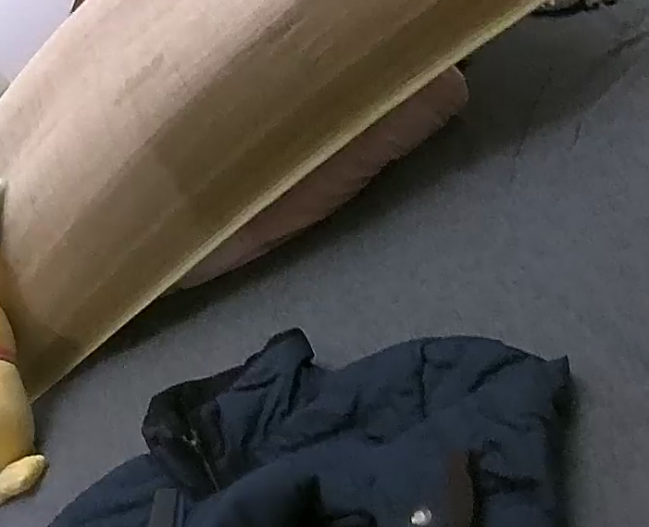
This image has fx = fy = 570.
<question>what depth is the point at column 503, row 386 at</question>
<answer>335 millimetres</answer>
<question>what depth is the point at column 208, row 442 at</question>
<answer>453 millimetres</answer>
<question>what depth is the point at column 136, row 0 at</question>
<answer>765 millimetres</answer>
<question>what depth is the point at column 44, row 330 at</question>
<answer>828 millimetres</answer>
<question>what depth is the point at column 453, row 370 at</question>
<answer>374 millimetres</answer>
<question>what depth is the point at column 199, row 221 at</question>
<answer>733 millimetres</answer>
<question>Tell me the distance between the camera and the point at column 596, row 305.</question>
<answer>387 millimetres</answer>
